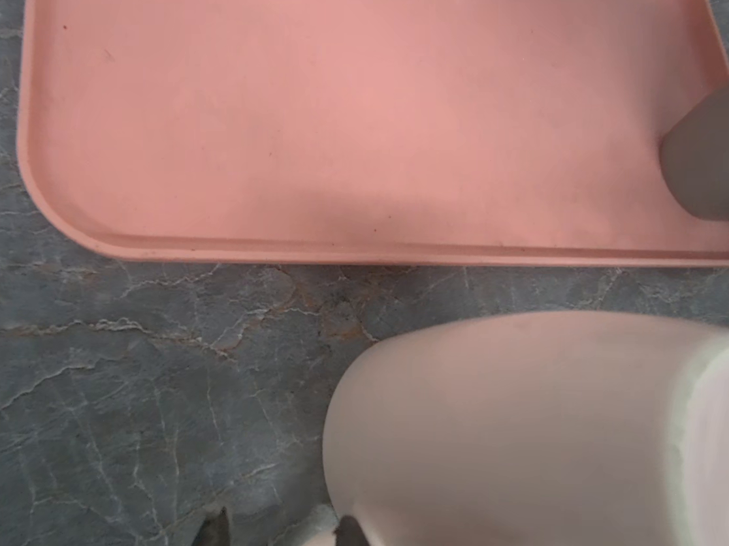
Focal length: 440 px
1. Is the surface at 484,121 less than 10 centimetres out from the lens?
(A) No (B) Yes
(A)
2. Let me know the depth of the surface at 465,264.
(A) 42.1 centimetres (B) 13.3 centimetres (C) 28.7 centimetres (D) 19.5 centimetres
(D)
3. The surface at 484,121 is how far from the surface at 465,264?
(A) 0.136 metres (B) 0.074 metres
(B)
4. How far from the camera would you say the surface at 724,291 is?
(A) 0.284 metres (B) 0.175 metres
(A)
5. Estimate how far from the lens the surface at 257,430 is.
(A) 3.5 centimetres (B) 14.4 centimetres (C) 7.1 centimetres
(B)
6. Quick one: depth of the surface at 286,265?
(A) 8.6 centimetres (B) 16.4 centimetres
(B)
